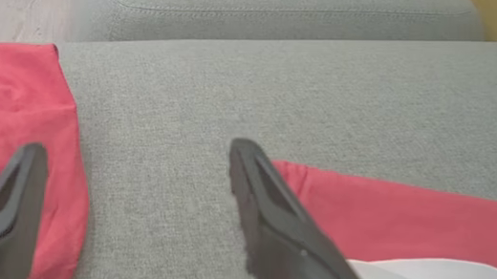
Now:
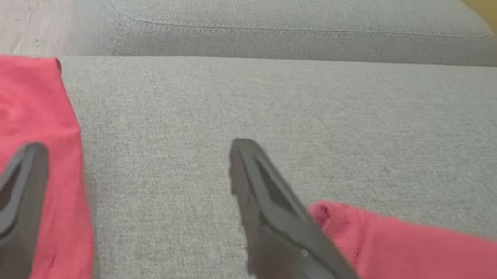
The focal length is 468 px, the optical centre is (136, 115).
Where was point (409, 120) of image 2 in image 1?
[376, 92]
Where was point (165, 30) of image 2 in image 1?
[158, 15]
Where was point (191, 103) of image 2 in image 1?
[177, 81]
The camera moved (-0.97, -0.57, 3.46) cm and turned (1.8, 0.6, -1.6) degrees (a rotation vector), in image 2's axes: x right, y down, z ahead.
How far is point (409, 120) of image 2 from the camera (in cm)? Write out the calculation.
Match in image 1: (376, 92)
Lens distortion: small
Corrected for the turn = (376, 92) rotated by (-1.8, -0.6, 1.6) degrees = (370, 113)
Shift in x = 370 − 409 = -39 px
Pixels from centre = 370 − 136 = 234 px
Depth = (focal length × move right − pixels from centre × move ahead) / shift = (468 × (-0.97) − 234 × 3.46) / (-39) = (-453.96 − 809.64) / (-39) = -1263.6 / (-39) = 32.4 cm
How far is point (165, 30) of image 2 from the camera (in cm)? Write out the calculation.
Match in image 1: (158, 15)
Lens distortion: small
Corrected for the turn = (158, 15) rotated by (-1.8, -0.6, 1.6) degrees = (156, 31)
Shift in x = 156 − 165 = -9 px, too small to triangulate
Depth ≈ 55.4 cm
